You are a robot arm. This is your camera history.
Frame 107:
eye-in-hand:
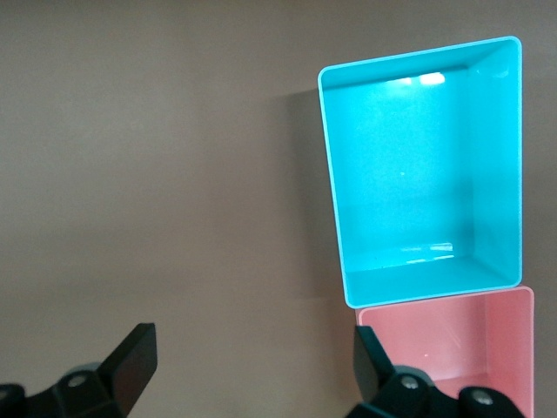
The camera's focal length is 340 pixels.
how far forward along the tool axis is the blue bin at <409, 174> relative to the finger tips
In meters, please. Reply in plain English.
0.367 m along the approach axis.
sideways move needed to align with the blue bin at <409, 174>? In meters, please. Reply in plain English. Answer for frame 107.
Just about 0.214 m right.
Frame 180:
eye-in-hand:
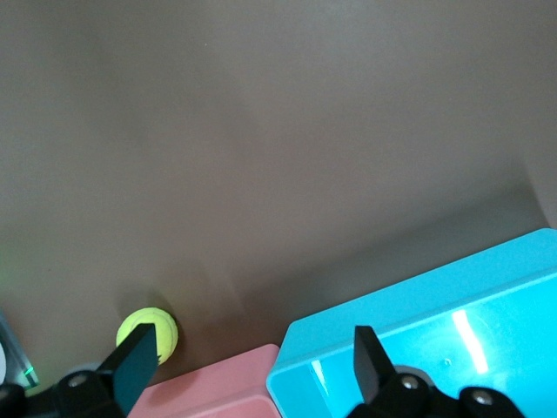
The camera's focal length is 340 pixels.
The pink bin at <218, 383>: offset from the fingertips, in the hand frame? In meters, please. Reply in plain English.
Travel 0.052 m left, 0.143 m down and 0.173 m forward.
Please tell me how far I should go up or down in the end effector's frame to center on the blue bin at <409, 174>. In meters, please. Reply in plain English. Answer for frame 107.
Moving 0.073 m up aligns it.
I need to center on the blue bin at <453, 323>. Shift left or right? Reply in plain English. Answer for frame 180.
I'm going with right.
